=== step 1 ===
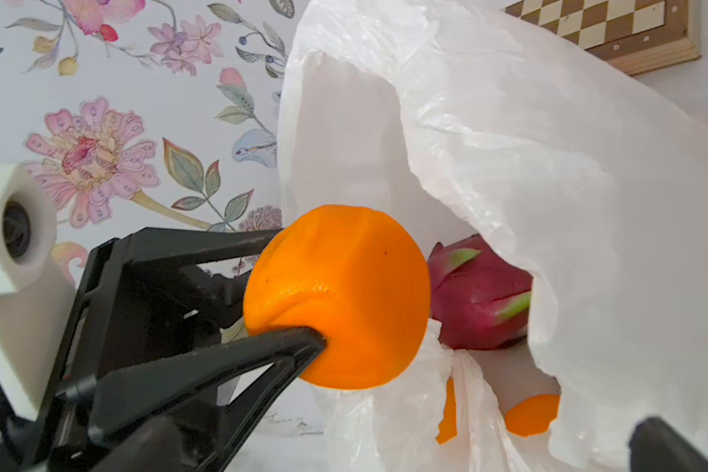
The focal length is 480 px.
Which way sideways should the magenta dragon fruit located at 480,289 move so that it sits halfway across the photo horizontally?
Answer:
left
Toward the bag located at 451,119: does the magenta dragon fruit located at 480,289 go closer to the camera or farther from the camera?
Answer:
closer
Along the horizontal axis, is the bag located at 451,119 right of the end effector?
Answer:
yes
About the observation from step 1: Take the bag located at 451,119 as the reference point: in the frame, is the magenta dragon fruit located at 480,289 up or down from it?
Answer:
down
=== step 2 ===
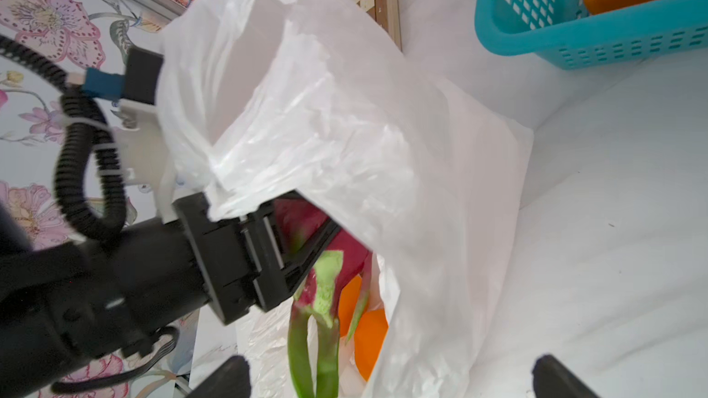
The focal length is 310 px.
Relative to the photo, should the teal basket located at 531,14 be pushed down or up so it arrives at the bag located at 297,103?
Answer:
down
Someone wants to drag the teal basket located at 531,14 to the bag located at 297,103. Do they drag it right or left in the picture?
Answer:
left
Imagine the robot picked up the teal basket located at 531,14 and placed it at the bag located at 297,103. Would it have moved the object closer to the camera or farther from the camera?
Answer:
closer
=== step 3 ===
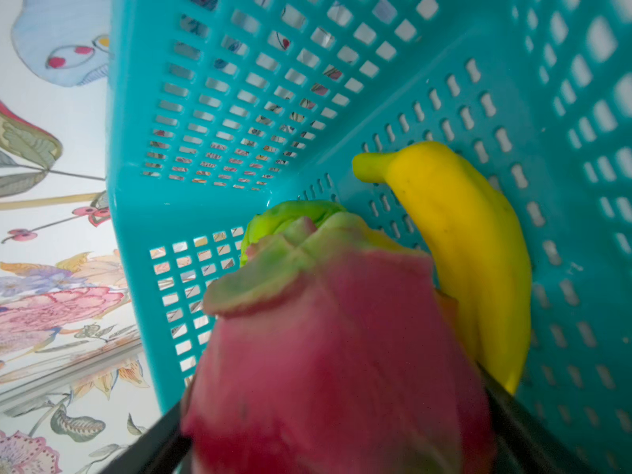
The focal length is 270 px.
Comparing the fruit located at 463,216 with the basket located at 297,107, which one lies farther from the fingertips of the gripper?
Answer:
basket
